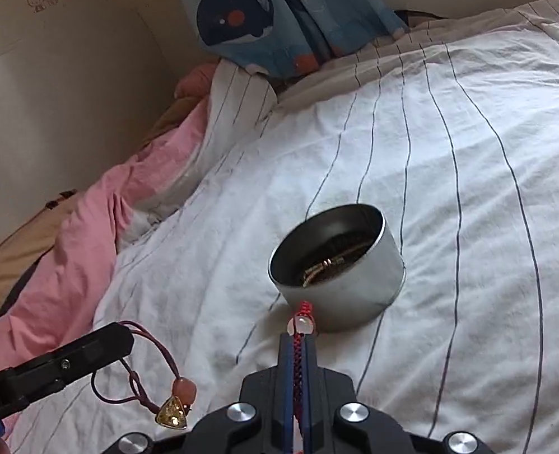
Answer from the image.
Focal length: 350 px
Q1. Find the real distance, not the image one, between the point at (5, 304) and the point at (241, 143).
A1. 23.7 inches

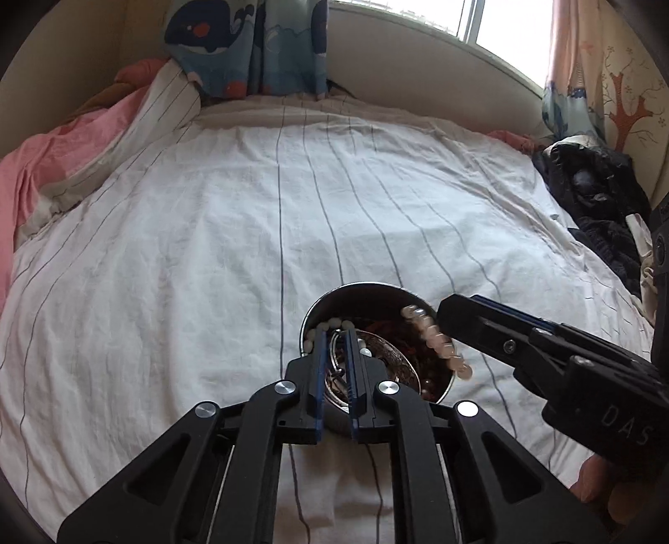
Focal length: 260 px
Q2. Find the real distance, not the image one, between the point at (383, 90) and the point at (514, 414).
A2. 39.0 inches

